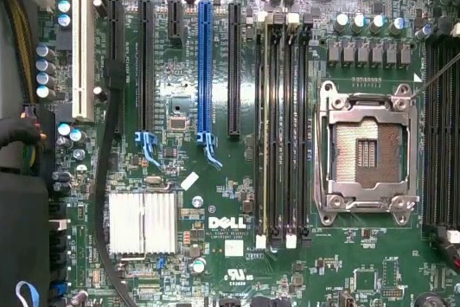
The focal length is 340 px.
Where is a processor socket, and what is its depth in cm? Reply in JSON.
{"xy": [366, 131], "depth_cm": 24.3}
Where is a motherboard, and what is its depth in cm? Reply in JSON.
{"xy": [281, 167], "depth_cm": 24.2}
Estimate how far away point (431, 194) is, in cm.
24.8
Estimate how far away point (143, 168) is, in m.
0.239
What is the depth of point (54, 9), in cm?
23.3
